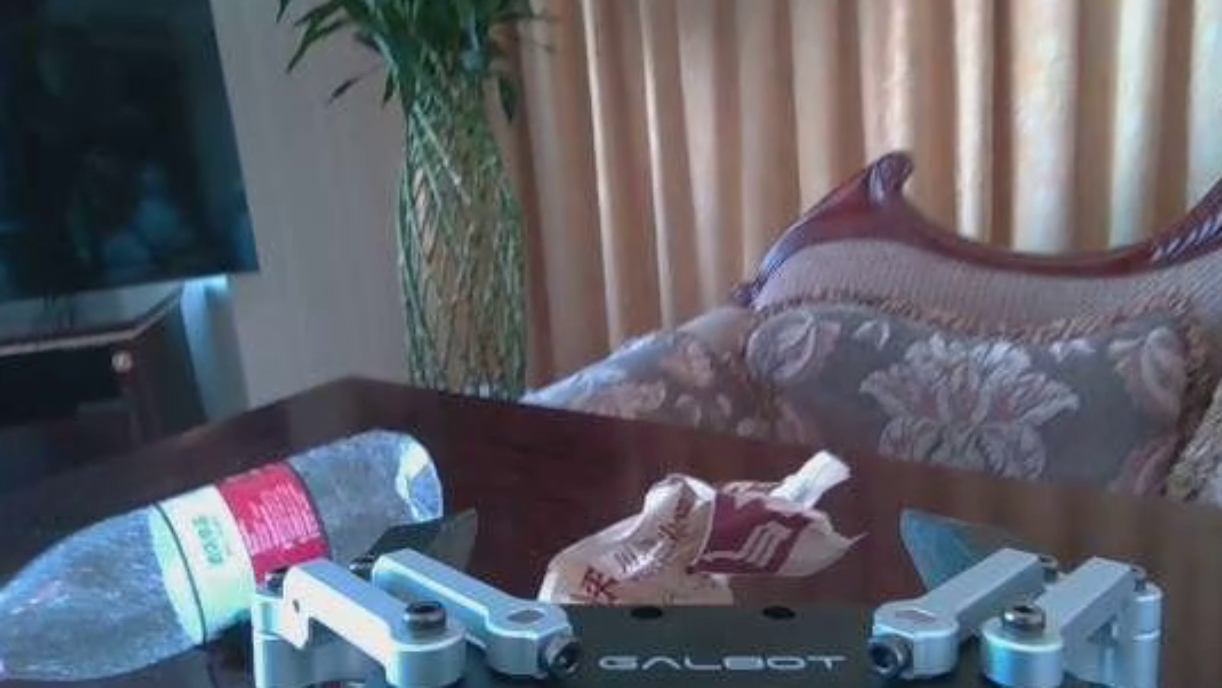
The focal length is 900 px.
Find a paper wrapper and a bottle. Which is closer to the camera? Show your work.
Paper wrapper: pixel (695, 533), depth: about 32.2 cm
Bottle: pixel (147, 584), depth: about 35.8 cm
Compare the depths: 32.2 < 35.8
Closer to the camera: paper wrapper
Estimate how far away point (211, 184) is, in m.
2.225
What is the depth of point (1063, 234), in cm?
200.0
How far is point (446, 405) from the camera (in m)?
0.692
